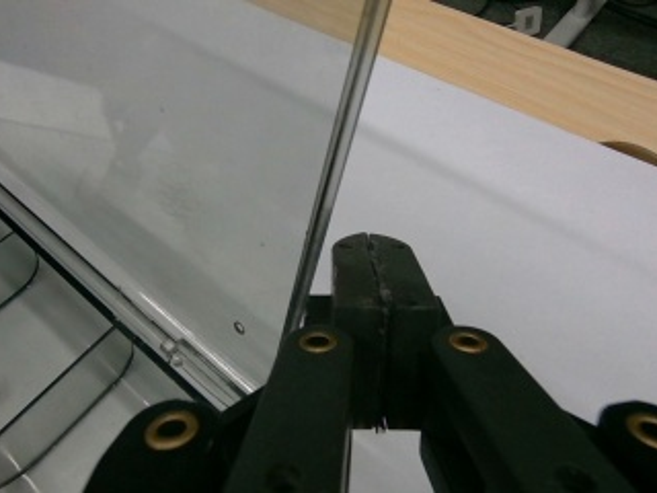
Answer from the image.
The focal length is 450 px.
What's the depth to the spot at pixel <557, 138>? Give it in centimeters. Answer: 20.7
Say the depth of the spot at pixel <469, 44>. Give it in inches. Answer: 11.2
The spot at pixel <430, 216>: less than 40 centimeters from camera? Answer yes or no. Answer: Yes
